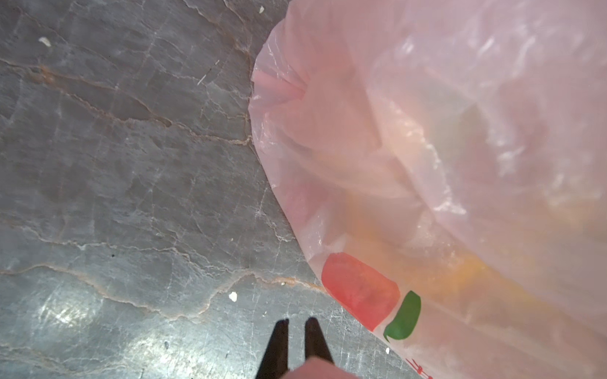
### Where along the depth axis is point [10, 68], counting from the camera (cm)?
Around 13.8 centimetres

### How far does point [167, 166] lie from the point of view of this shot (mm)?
Around 167 millimetres

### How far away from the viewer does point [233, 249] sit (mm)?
Around 181 millimetres

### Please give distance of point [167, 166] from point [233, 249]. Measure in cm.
Around 7.1 centimetres

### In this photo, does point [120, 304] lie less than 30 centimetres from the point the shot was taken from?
Yes

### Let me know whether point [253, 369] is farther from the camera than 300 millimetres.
No

